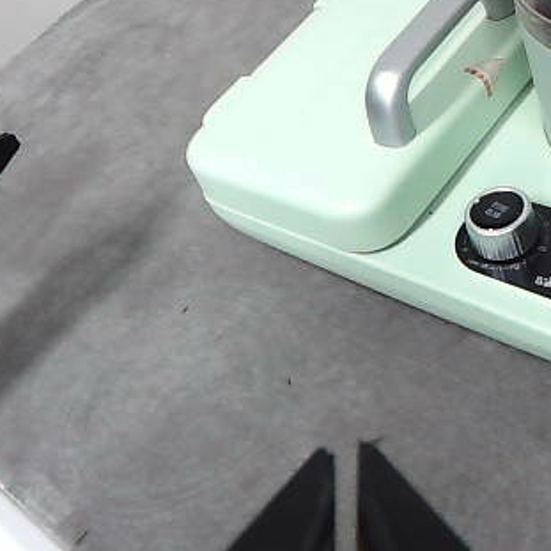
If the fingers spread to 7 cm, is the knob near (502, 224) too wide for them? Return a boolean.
false
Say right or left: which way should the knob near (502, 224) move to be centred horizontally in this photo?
left
